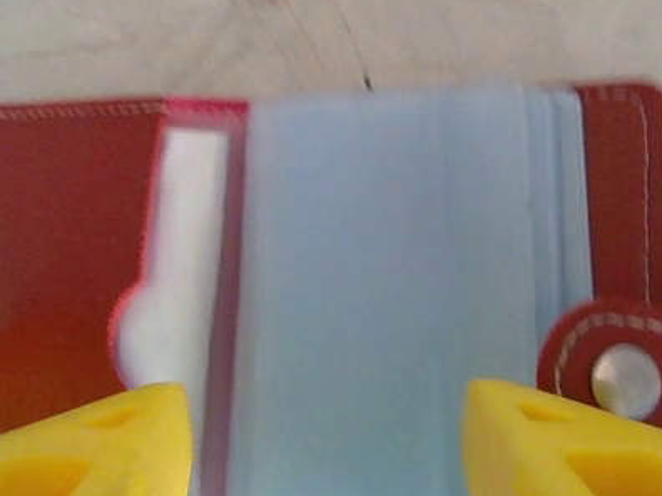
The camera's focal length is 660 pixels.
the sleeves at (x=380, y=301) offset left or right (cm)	1.2 to the right
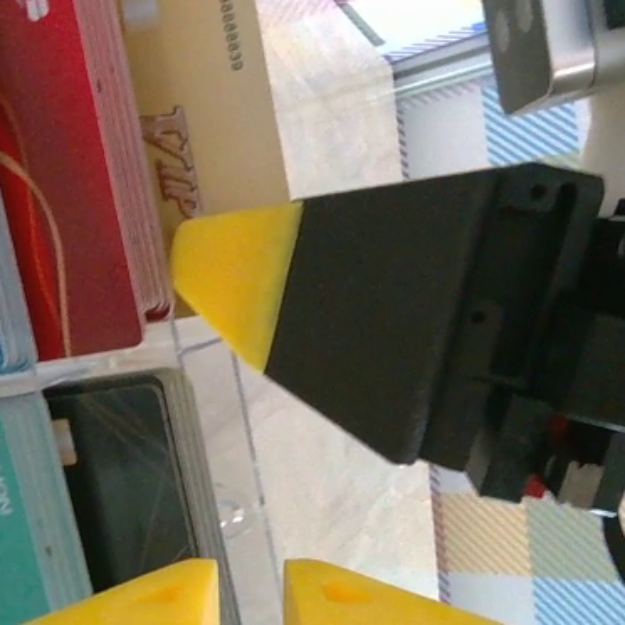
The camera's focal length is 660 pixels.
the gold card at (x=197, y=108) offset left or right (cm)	1.2 to the left
